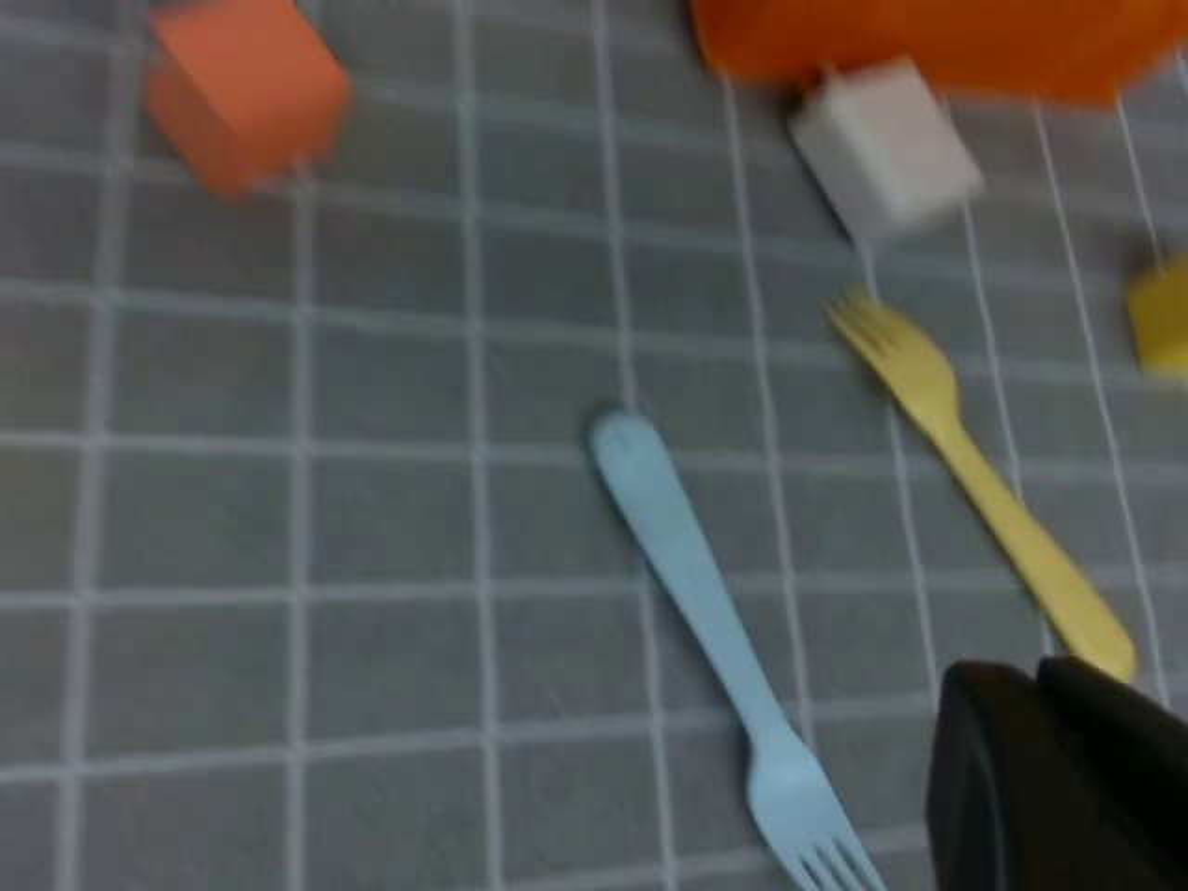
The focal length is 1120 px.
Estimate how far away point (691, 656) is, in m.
0.33
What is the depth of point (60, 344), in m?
0.28
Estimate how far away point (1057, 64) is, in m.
0.43
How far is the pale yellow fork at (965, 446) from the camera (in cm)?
38.0
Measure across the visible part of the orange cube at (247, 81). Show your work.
Actual span ≈ 5.3 cm
Opposite edges: (156, 122), (326, 46)
Span in the image = √((326 − 156)² + (122 − 46)²) = 186 px
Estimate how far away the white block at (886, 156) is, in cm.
38.4
